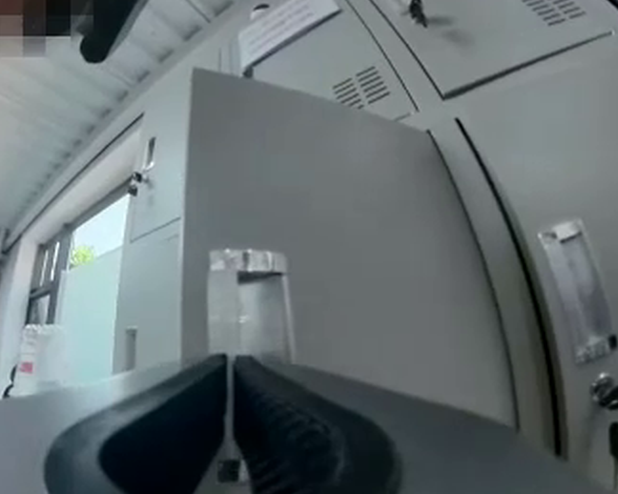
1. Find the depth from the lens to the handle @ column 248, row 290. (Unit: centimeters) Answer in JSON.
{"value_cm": 12.7}
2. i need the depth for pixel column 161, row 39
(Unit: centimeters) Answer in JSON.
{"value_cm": 132.2}
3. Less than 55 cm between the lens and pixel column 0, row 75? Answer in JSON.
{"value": false}
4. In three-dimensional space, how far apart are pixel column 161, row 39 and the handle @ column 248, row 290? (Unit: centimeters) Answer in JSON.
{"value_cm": 194.3}
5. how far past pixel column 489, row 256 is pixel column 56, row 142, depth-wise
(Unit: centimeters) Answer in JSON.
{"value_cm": 149.1}
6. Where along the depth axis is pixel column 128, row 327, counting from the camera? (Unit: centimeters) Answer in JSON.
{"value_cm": 44.5}
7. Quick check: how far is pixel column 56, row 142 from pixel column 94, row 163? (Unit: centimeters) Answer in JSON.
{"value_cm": 47.7}
